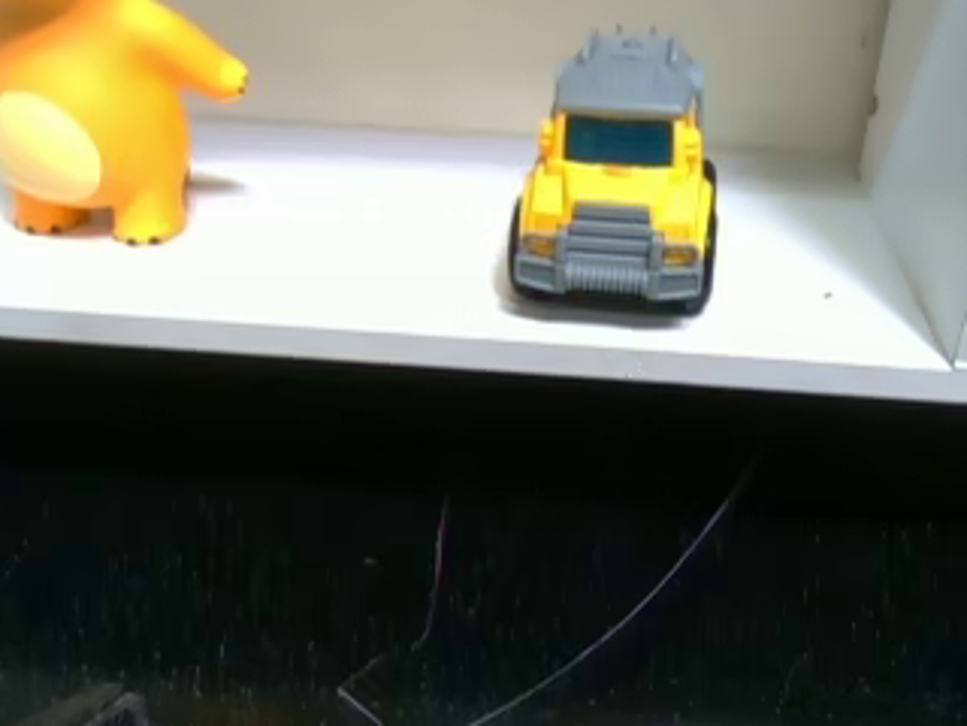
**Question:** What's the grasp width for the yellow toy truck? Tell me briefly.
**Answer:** Looks like 53 millimetres.

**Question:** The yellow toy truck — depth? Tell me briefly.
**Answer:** 281 millimetres from the camera.

